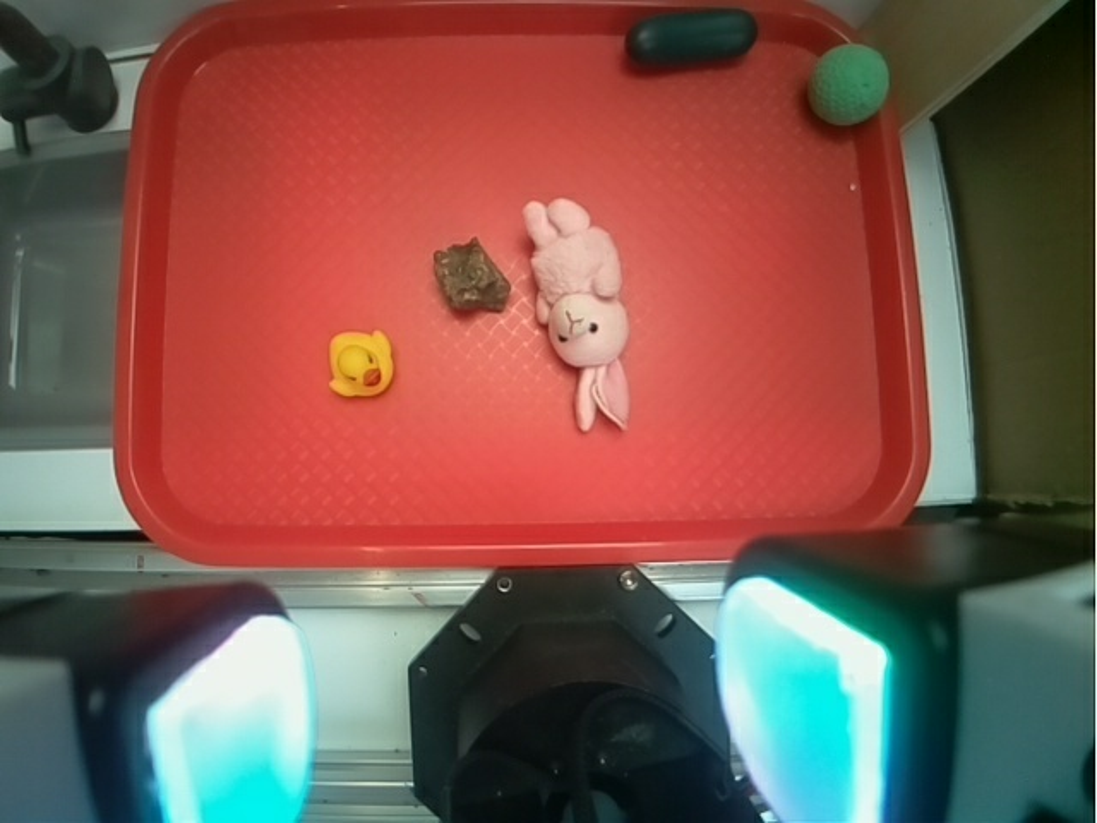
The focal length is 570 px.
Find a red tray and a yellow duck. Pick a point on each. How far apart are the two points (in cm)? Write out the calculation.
Red tray: at (257, 138), depth ~ 29.5 cm
Yellow duck: at (364, 364), depth ~ 27.5 cm
Gap in the image plane ~ 14.1 cm
Depth gap = 29.5 - 27.5 = 2.0 cm
Straight-line distance = sqrt(gap in the image plane**2 + depth gap**2) = sqrt(14.1**2 + 2.0**2) = 14.2 cm
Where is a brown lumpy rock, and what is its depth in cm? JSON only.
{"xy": [473, 276], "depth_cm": 26.9}
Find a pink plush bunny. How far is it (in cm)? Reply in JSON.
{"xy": [580, 306], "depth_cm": 26.4}
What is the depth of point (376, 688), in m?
0.280
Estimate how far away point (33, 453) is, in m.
0.286
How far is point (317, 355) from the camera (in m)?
0.287
